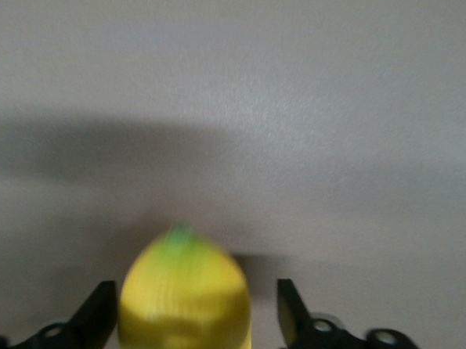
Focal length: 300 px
Please say distance from gripper finger tip until the lemon. Measure in metres.
0.043 metres

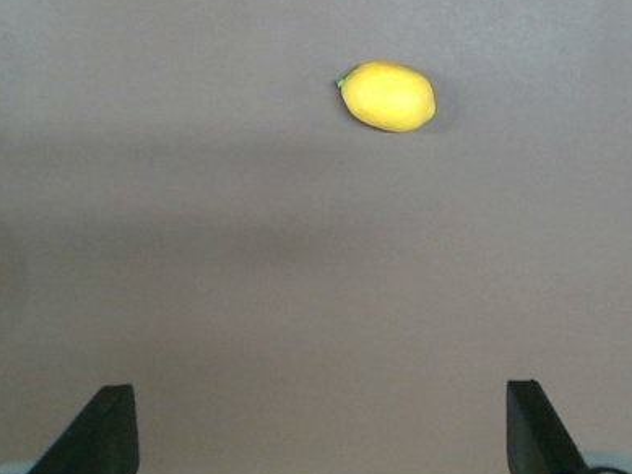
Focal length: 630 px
Please say distance from gripper finger tip until the lemon. Measure in metres.
0.420 metres

